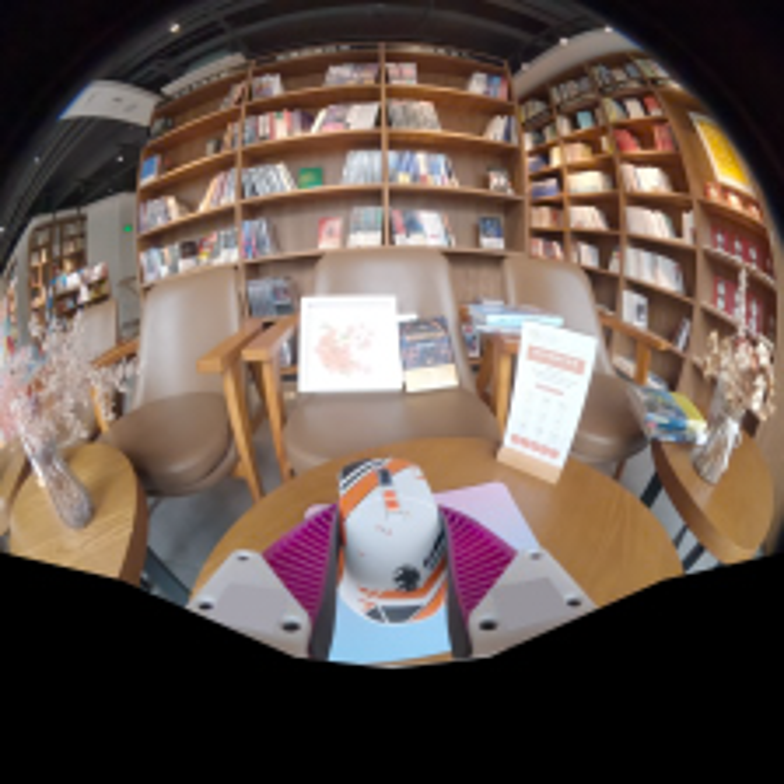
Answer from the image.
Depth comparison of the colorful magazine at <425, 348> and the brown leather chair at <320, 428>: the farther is the colorful magazine.
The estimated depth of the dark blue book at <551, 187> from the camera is 92.1in.
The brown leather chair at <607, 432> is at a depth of 25.1in.
